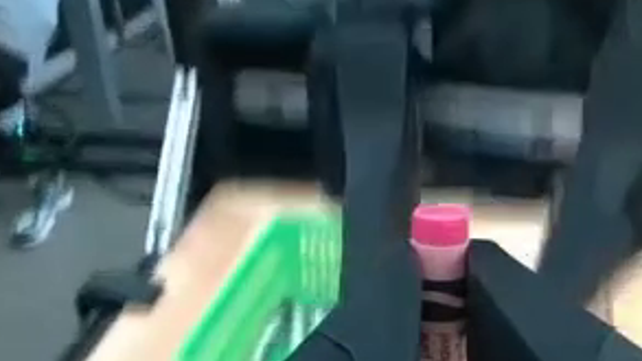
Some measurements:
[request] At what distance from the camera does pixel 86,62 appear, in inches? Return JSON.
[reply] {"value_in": 96.0}
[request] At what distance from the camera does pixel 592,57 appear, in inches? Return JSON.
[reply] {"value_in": 7.1}
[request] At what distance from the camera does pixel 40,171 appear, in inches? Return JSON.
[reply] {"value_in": 28.2}
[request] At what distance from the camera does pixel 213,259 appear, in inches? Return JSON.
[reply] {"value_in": 22.1}
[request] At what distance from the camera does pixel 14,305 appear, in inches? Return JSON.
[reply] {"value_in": 75.1}
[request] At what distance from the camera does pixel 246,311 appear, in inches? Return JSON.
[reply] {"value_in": 17.7}
